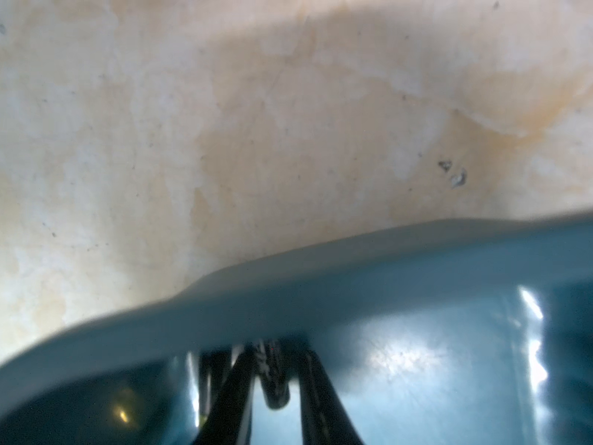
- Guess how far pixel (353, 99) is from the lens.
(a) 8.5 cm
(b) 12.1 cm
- a
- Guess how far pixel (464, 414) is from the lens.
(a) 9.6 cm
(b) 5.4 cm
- a
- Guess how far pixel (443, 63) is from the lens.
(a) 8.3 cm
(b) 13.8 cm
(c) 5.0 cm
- a
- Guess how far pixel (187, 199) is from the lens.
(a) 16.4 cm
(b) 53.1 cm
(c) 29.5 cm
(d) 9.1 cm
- d
